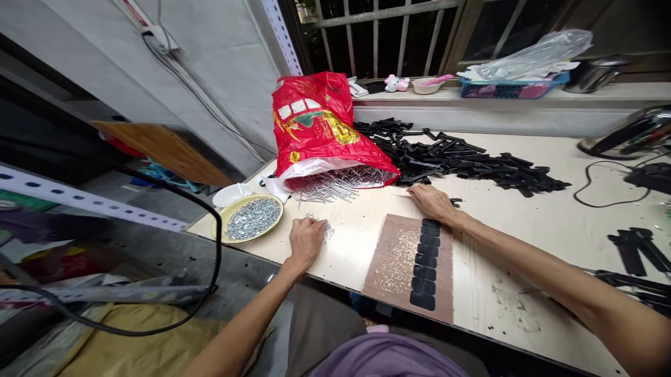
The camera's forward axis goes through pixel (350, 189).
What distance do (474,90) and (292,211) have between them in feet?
2.558

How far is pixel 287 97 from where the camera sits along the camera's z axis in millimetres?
570

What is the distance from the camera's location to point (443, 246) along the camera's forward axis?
350 mm

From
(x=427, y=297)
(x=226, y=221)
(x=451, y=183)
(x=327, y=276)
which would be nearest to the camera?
(x=427, y=297)

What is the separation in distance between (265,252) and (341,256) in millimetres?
186

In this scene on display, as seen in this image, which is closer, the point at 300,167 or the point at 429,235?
the point at 429,235

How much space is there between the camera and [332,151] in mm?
498

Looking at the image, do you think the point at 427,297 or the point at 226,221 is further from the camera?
the point at 226,221

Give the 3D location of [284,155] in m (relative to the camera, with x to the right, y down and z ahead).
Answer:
(-0.211, -0.143, 0.533)

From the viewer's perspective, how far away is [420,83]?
62.2cm

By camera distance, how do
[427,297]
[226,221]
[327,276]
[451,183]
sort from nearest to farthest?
[427,297]
[327,276]
[226,221]
[451,183]

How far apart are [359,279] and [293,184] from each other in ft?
1.296

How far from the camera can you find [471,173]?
1.621ft

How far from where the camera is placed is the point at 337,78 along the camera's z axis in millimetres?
649

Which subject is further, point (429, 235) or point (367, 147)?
point (367, 147)

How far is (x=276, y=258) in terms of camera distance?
381mm

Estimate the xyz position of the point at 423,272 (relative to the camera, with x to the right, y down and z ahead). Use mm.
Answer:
(141, 214, 319)

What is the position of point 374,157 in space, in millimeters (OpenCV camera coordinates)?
(69, -114, 459)

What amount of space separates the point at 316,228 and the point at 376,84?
79.5 cm

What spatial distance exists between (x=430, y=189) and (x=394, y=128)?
0.501 meters

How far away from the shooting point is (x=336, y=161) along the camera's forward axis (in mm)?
451

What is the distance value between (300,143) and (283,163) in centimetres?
12.0

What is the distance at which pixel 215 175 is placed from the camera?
121.5 centimetres
